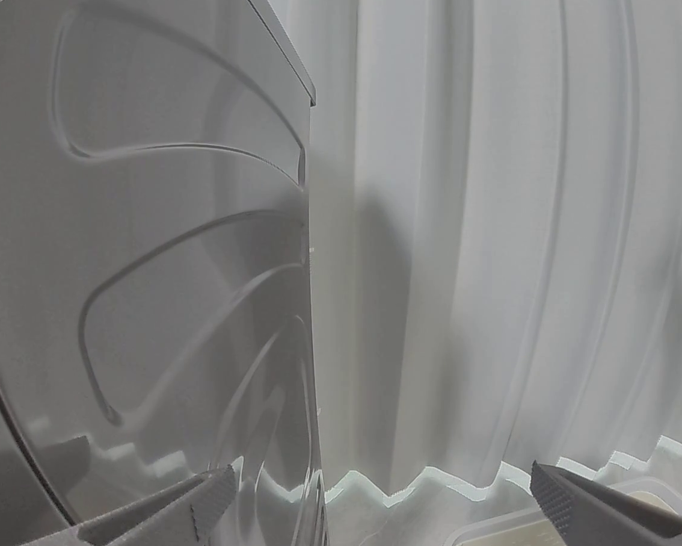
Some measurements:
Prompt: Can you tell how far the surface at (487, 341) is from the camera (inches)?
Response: 23.0

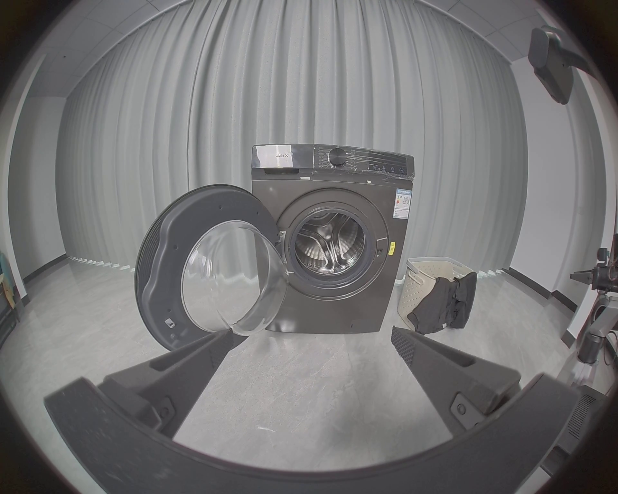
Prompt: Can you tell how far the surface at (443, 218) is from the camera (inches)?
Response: 44.5

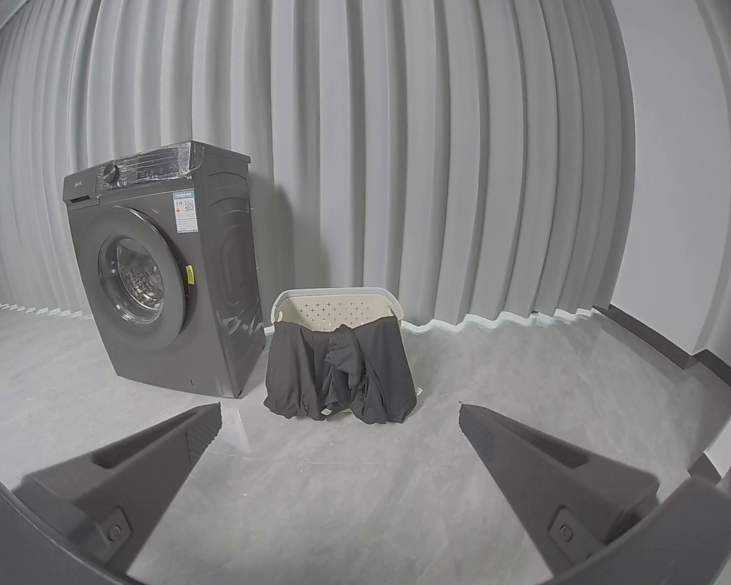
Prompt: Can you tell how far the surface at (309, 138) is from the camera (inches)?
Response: 39.2

